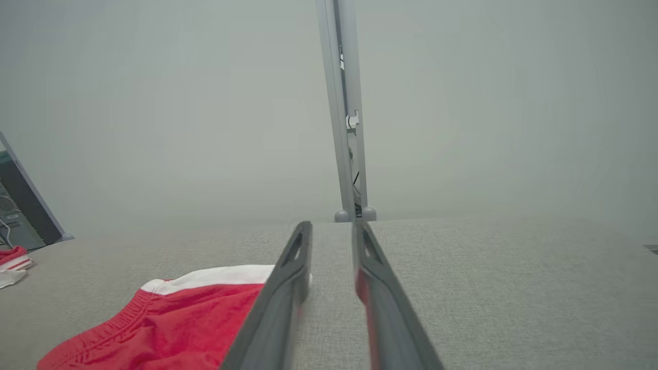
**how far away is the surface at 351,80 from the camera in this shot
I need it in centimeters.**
57.6 centimeters

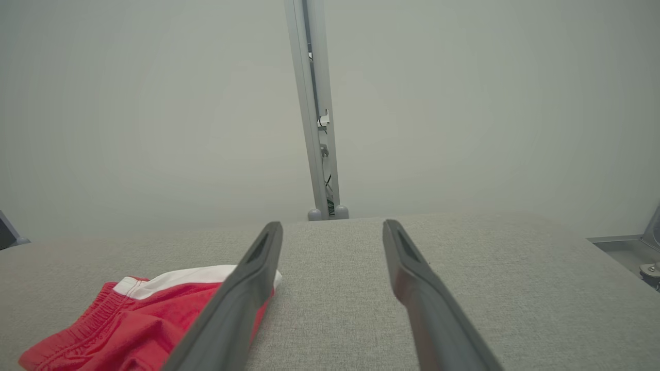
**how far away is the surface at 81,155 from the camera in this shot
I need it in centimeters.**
65.8 centimeters

